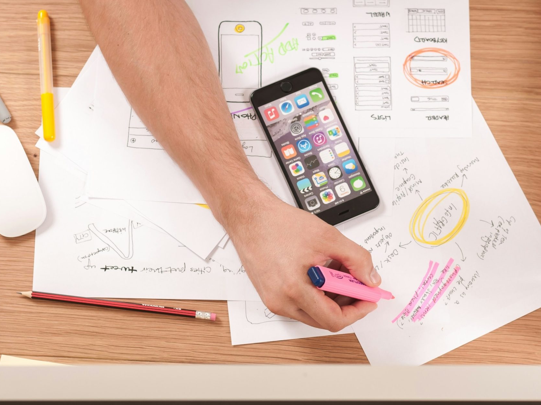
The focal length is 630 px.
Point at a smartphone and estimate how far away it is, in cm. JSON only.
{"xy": [314, 147], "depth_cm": 60.8}
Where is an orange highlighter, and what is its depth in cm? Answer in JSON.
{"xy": [45, 76], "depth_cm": 61.8}
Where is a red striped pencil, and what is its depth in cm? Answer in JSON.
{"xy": [119, 305], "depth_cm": 58.2}
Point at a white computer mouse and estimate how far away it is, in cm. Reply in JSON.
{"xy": [4, 180], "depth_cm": 59.5}
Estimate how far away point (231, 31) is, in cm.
63.6
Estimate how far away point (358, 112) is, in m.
0.62
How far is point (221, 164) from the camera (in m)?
0.57
